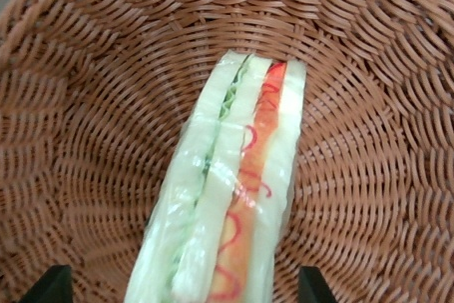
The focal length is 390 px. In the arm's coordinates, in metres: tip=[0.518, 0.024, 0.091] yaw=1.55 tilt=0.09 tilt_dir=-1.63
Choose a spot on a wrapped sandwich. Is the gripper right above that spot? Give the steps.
Wrapped sandwich: pixel (221, 212)
Where the gripper would land: (188, 272)
Gap right in the picture ≈ 0.015 m
Gap up in the picture ≈ 0.030 m
Picture right, in the arm's axes = (cos(yaw), sin(yaw)) = (cos(1.55), sin(1.55)) = (0.021, 1.000)
Picture up, in the arm's axes = (-sin(yaw), cos(yaw)) = (-1.000, 0.021)
Move = gap right × picture right + gap up × picture up = 0.015 × (0.021, 1.000) + 0.030 × (-1.000, 0.021) = (-0.030, 0.016) m
New position = tip + move = (0.518, 0.024) + (-0.030, 0.016) = (0.488, 0.040) m
Length of the move = √((-0.030)² + 0.016²) = 0.034 m
Lined up (within 0.02 m)? 0.034 ≥ 0.02, so no
